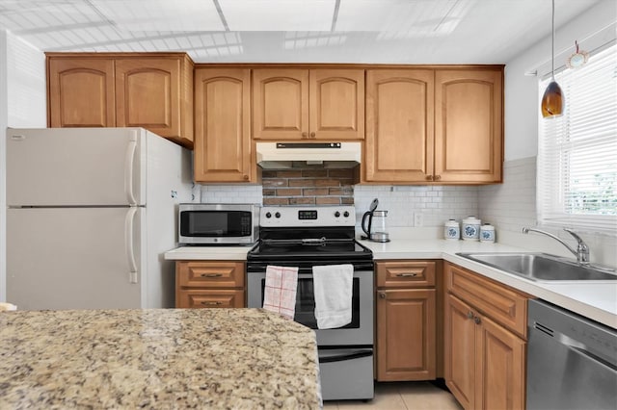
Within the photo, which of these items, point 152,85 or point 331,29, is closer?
point 331,29

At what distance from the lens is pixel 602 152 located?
1713mm

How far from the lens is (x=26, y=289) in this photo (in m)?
1.96

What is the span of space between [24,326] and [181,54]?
2.03 m

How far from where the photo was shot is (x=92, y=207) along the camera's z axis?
76.9 inches

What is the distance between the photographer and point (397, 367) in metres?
2.15

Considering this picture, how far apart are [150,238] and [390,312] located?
60.8 inches

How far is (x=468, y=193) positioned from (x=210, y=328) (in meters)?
2.63

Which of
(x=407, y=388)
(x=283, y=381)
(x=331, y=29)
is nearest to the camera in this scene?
(x=283, y=381)

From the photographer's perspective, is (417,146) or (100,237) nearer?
(100,237)

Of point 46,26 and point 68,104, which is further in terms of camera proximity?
point 68,104

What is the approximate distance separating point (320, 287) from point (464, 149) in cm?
148

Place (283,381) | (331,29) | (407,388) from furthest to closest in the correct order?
(407,388) > (331,29) > (283,381)

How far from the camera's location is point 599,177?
5.65 feet

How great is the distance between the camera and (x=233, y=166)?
2463 mm

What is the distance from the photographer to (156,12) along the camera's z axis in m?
1.71

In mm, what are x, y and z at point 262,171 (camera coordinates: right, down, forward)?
(-372, -270, 2766)

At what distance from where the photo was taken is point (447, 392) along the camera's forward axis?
2.18 meters

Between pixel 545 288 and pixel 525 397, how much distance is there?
0.48m

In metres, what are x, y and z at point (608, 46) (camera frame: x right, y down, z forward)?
(1.45, -0.76, 1.64)

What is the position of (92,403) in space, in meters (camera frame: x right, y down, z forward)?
(-0.29, 0.27, 0.46)

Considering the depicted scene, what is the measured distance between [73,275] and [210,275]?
29.8 inches

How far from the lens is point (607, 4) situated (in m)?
1.63
